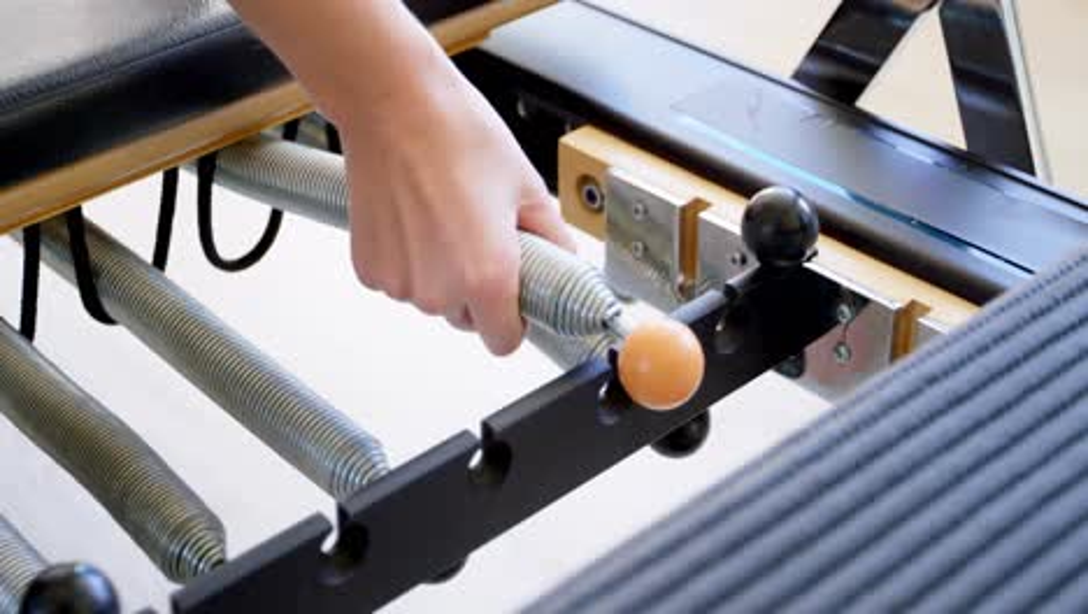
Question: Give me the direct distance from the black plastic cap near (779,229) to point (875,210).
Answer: 6.0 inches

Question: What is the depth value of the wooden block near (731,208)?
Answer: 45.7 inches

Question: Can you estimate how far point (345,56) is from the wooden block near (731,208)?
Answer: 10.2 inches

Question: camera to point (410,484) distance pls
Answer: 35.7 inches

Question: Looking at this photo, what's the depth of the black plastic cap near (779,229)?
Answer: 39.3 inches

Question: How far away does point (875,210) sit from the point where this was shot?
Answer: 44.8 inches

